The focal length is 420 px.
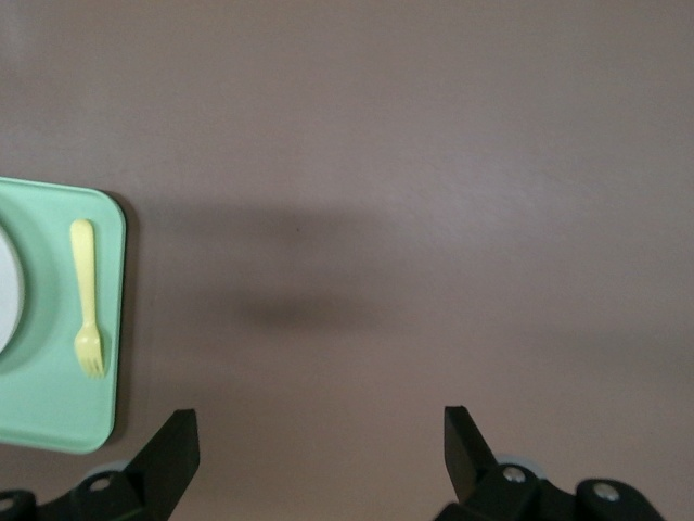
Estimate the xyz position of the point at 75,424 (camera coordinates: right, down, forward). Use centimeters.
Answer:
(-28.1, 16.6, 42.5)

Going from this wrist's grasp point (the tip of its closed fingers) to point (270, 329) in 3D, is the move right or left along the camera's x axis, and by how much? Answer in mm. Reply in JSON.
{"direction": "left", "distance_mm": 66}

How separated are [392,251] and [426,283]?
4.4cm

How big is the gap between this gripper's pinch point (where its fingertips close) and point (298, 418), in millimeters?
272

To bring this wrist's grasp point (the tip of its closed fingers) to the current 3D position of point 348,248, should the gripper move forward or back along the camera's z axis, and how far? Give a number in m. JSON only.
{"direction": "forward", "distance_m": 0.227}

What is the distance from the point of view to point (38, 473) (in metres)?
0.44

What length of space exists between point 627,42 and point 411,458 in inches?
16.70

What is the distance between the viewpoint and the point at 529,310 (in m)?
0.39

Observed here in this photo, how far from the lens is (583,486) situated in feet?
0.32

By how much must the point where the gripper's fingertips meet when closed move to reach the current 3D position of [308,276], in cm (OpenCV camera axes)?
(-2.8, -4.7, 23.3)

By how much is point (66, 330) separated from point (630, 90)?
570 millimetres

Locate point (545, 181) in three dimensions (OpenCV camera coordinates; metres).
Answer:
(0.175, -0.072, 0.373)

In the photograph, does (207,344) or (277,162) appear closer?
(277,162)

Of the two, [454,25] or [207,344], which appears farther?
[207,344]

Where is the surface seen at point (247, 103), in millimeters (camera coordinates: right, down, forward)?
(-93, -144, 379)

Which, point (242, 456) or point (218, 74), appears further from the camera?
point (242, 456)

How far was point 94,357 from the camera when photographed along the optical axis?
1.348 feet

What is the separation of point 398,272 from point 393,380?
0.10 metres

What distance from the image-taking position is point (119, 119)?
388 millimetres

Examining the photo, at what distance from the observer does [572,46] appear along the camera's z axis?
1.174 feet

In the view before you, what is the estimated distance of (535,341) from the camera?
0.39 meters

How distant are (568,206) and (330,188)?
0.707 ft

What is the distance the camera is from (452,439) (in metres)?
0.14

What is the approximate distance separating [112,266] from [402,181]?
0.29 metres

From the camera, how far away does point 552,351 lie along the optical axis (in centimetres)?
39.2
